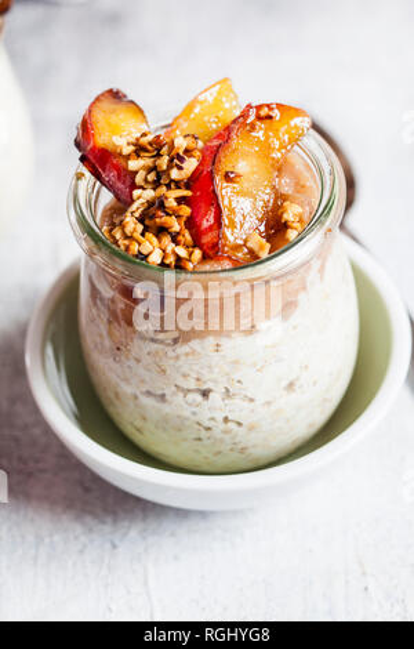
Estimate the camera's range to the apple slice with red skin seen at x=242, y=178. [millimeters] 330
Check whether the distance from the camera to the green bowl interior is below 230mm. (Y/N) N
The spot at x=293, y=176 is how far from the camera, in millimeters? 348
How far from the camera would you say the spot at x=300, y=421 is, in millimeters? 363
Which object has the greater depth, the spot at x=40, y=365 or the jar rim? spot at x=40, y=365
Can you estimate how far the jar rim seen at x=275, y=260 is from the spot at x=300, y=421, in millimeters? 63
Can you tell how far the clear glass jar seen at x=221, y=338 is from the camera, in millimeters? 332
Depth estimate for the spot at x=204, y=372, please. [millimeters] 338
